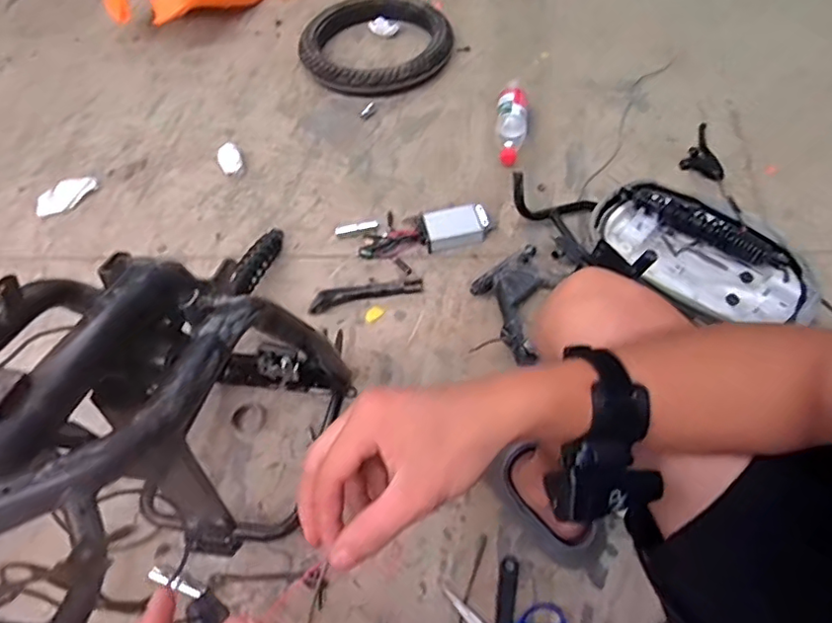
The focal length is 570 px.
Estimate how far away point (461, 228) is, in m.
1.058
